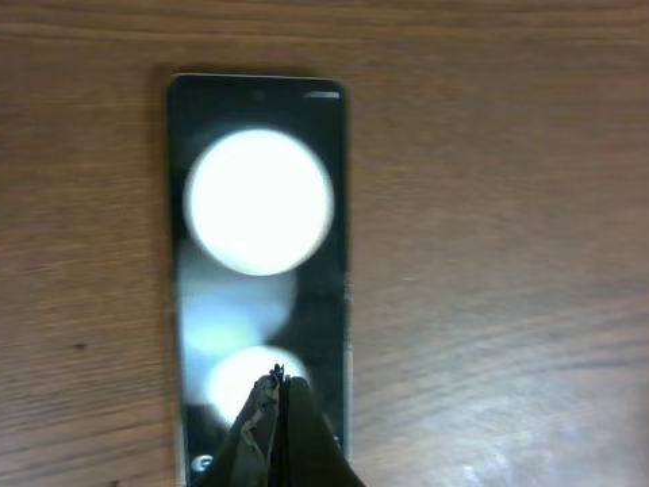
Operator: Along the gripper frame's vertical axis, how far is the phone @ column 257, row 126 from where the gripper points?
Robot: up 0.038 m
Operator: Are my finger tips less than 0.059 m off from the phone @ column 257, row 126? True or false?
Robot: false
